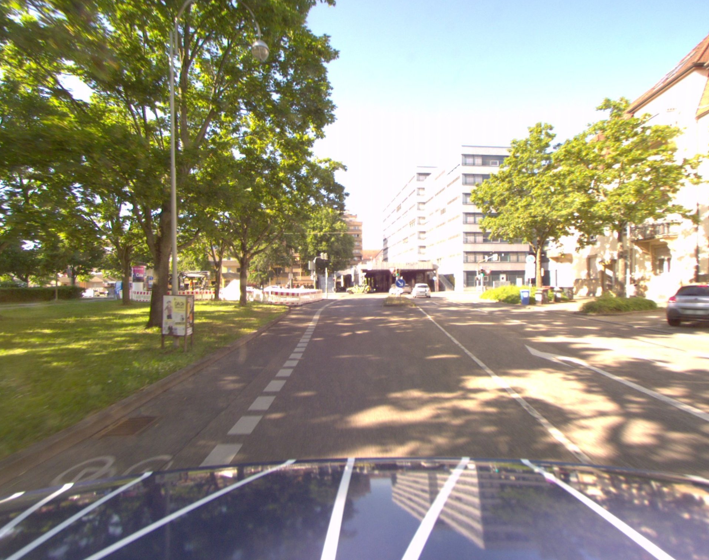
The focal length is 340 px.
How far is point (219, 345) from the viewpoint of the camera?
8.89m

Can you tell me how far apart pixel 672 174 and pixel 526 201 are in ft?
29.2

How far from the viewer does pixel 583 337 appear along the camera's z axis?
1033 cm

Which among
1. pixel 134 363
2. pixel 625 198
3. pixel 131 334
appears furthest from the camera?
pixel 625 198

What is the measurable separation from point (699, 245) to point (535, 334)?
1783cm

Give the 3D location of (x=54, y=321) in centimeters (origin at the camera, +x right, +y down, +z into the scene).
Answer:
(-1354, 188, 1507)

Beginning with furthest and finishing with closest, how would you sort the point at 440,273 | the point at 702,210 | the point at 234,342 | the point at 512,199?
the point at 440,273
the point at 512,199
the point at 702,210
the point at 234,342

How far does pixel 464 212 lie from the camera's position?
216ft

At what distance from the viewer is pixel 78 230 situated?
686cm

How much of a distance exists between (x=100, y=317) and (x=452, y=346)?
17304 millimetres

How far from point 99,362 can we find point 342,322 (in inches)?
348

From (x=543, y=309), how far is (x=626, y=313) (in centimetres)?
429

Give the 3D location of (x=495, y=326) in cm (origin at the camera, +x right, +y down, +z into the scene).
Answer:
(537, 177, 1292)

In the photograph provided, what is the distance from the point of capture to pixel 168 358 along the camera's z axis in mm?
7146

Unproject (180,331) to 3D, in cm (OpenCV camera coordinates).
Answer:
(-371, 110, 712)

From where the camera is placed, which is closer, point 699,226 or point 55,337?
point 55,337

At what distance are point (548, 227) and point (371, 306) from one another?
47.4ft

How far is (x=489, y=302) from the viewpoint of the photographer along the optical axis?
27435 mm

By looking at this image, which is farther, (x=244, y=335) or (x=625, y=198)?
(x=625, y=198)

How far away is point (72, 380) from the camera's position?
5.56m

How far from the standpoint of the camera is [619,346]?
8.94m

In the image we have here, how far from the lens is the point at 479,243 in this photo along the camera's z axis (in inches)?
2600

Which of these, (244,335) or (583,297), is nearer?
(244,335)
